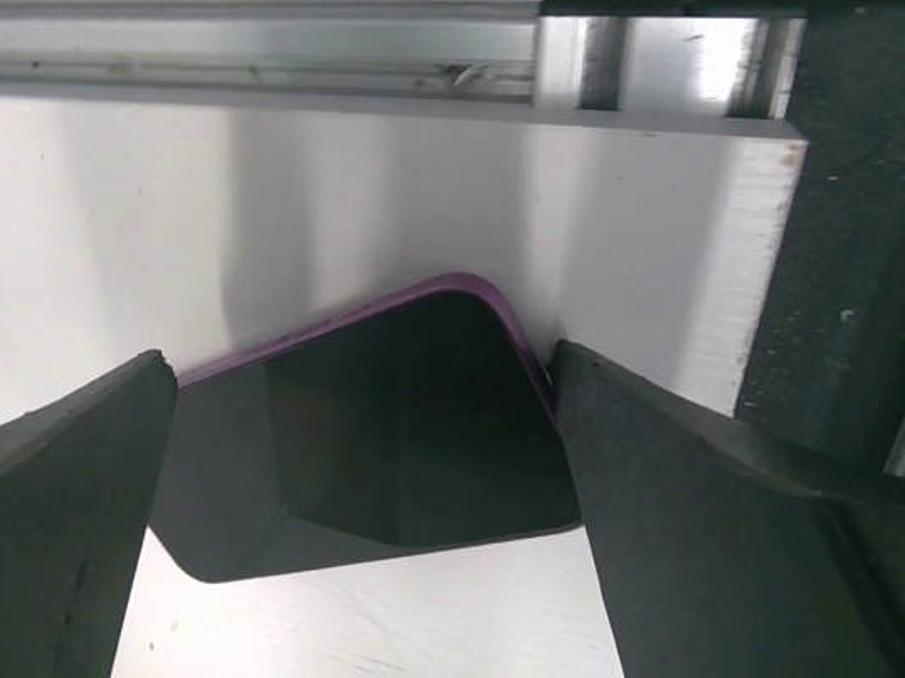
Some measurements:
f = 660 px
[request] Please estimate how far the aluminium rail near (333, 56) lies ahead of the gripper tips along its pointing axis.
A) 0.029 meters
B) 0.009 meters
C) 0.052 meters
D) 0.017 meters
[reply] C)
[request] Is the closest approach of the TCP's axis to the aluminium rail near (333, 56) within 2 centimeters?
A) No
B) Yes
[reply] A)
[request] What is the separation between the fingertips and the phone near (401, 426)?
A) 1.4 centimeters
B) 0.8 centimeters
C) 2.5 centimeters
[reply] C)
